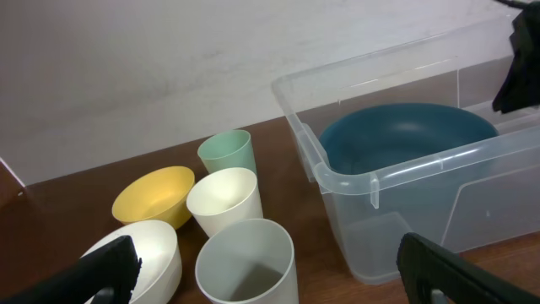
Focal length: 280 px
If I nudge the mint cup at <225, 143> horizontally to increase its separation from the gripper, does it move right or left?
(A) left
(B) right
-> A
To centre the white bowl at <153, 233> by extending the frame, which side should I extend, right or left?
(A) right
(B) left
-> B
